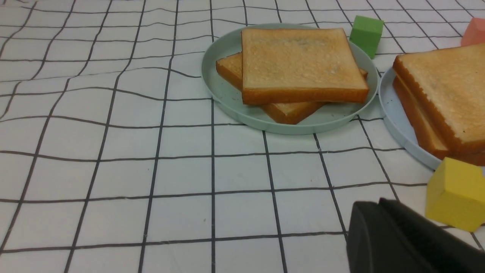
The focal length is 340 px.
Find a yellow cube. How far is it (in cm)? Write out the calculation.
Position in the image: (455, 194)
Opposite edges: (449, 225), (468, 163)
Apparent size = sqrt((468 - 449)^2 + (225 - 163)^2) = 65 px
Actual size: about 4.8 cm
Depth = focal length * actual size / apparent size = 340 * 4.8 / 65 = 25.1 cm
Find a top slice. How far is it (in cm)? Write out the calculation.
Position in the image: (300, 69)
Opposite edges: (242, 66), (357, 65)
Apparent size = sqrt((357 - 242)^2 + (66 - 65)^2) = 115 px
Actual size: about 11.2 cm
Depth = focal length * actual size / apparent size = 340 * 11.2 / 115 = 33.1 cm
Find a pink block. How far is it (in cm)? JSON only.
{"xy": [474, 37], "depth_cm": 41.0}
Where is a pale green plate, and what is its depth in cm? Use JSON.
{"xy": [335, 114], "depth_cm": 33.6}
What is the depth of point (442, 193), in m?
0.241
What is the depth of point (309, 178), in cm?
28.4
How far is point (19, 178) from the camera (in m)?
0.270
